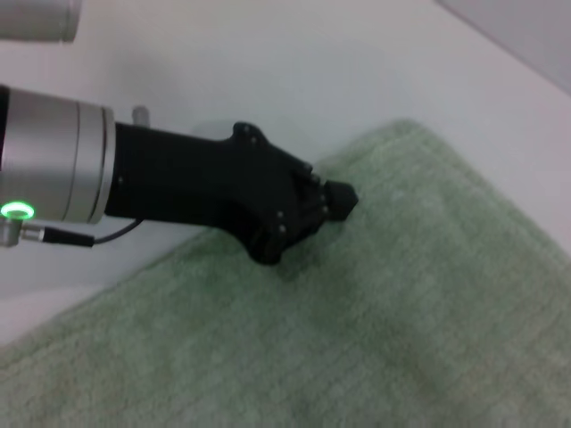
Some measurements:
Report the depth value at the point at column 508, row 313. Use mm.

roughly 294 millimeters

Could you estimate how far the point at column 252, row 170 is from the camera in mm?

roughly 283 millimeters

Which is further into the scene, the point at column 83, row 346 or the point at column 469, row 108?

the point at column 469, row 108

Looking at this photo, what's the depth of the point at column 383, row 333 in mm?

roughly 289 millimeters

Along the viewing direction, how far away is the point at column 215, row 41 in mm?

roughly 417 millimeters

